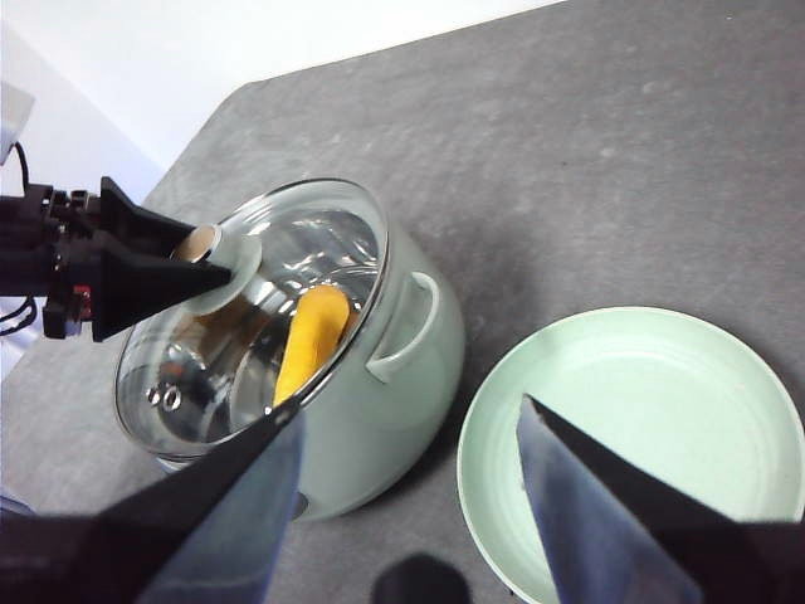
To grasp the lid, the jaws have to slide left.
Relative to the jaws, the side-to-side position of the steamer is 0.5 cm left.
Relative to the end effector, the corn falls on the left.
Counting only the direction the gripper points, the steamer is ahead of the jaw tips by 20.7 cm.
